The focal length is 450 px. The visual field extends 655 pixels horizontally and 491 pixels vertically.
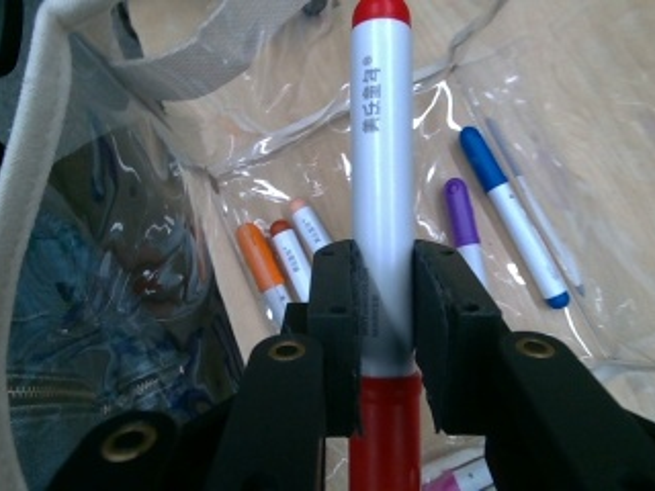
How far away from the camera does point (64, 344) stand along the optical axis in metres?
0.278

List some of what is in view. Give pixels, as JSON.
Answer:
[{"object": "red marker", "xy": [383, 205]}]

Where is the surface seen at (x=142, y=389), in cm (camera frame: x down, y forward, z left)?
(10.0, 31.2, 12.8)

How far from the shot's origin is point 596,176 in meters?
0.305

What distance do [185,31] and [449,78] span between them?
0.197 meters

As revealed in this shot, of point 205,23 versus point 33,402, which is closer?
point 205,23

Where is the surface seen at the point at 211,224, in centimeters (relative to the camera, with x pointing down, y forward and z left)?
(-1.5, 30.8, 7.9)

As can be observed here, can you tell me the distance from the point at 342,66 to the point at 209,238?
15.7cm

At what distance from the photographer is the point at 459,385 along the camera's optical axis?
7.8 cm

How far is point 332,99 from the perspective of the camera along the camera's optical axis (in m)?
0.320

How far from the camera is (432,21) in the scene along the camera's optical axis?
0.330 meters

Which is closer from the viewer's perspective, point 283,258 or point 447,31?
point 283,258

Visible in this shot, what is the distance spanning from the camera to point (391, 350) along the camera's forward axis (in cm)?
10.8

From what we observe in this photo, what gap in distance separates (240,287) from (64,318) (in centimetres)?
11.2

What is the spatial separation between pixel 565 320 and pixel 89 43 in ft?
0.976

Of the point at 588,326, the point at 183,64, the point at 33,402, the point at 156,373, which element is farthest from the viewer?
the point at 156,373

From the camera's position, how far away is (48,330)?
27.2 cm

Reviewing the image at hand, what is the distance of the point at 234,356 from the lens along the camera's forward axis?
0.299 meters
